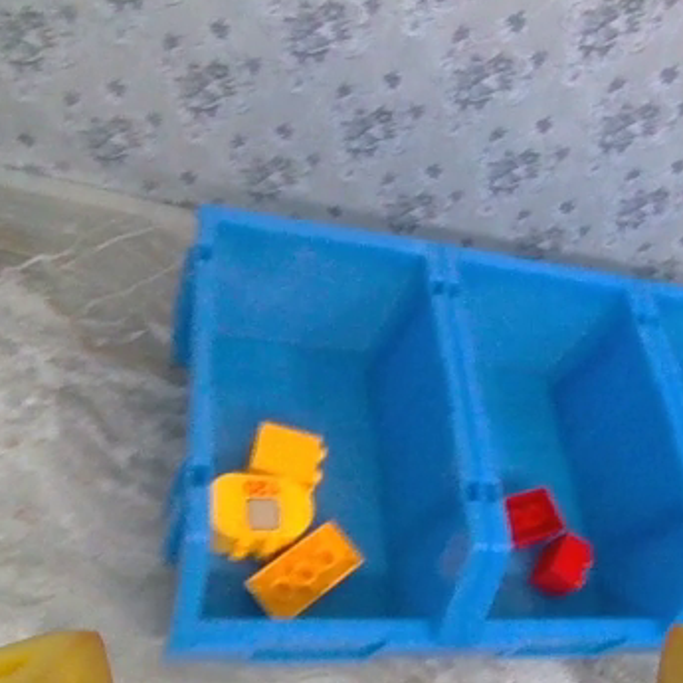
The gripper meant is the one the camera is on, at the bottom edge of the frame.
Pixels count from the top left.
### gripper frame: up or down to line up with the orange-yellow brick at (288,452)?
In gripper coordinates, pointing straight at the orange-yellow brick at (288,452) requires the gripper to move down.

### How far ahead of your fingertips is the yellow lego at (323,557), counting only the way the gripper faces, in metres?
The along-axis distance from the fingertips to the yellow lego at (323,557) works out to 0.299 metres.

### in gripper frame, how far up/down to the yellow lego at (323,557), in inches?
The up/down move of the end effector in its own frame that lines it up with the yellow lego at (323,557) is 8.7 inches down.

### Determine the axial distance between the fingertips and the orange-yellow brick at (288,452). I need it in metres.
Counting only the direction the gripper points, the orange-yellow brick at (288,452) is ahead of the jaw tips by 0.337 metres.

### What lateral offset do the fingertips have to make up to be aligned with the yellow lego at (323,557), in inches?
The left/right displacement of the yellow lego at (323,557) relative to the tool tip is 1.3 inches left.

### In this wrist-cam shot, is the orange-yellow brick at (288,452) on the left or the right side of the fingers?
To reach the orange-yellow brick at (288,452), the hand has to go left.

